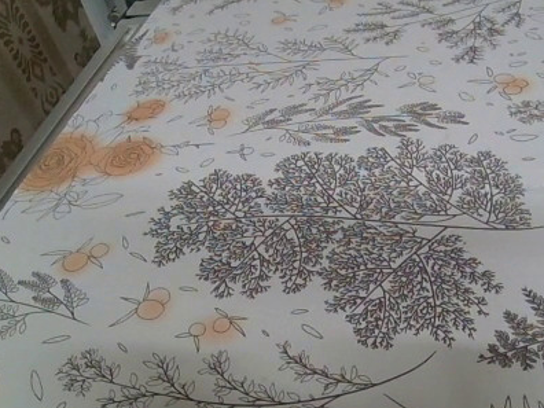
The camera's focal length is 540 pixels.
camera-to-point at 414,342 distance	17.3cm
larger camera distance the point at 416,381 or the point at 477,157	the point at 477,157
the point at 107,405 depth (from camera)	17.7cm
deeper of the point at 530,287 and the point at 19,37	the point at 19,37
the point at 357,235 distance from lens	21.1cm
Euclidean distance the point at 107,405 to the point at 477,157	17.7cm
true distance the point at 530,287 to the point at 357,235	6.6cm
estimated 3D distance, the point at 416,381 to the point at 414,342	1.4cm
